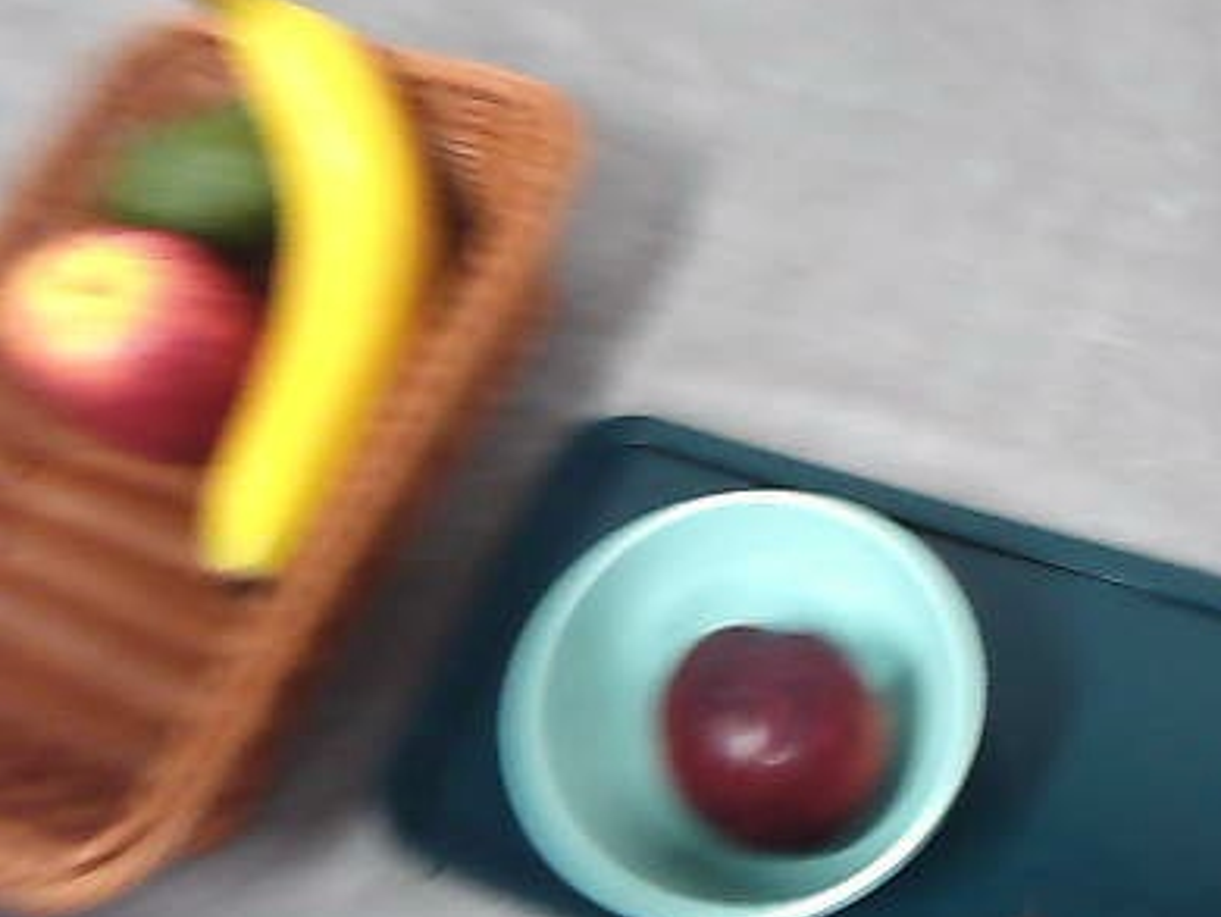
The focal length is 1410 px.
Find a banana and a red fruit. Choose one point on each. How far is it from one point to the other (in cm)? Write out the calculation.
Banana: pixel (355, 204), depth: about 44.1 cm
Red fruit: pixel (781, 743), depth: about 35.0 cm
Difference in the image plane: about 21.0 cm
Depth difference = 44.1 - 35.0 = 9.1 cm
Straight-line distance = sqrt(difference in the image plane^2 + depth difference^2) = sqrt(21.0^2 + 9.1^2) = 22.9 cm
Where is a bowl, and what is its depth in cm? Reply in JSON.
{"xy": [774, 558], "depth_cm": 39.3}
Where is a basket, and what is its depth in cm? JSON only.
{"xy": [51, 705], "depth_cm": 45.2}
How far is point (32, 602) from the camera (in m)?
0.470
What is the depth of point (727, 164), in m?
0.514
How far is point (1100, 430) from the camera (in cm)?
44.1
